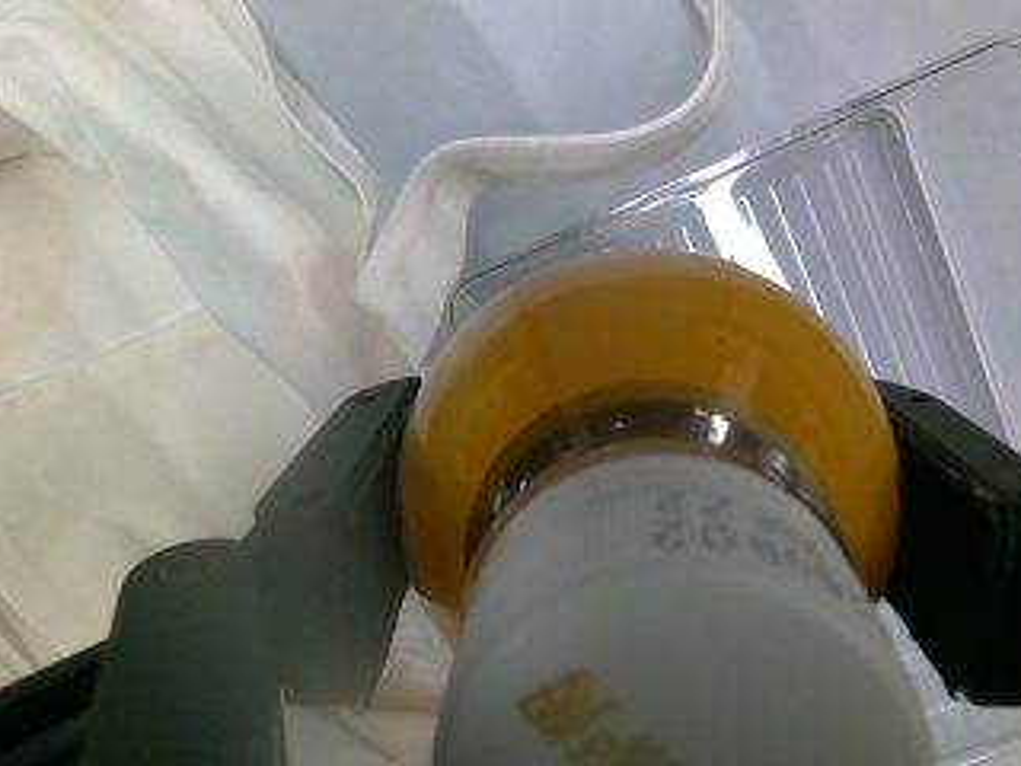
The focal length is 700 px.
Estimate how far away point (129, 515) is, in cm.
27.2
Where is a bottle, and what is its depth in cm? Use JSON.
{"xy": [649, 489], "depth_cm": 6.1}
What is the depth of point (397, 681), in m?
0.25
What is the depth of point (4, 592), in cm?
23.3
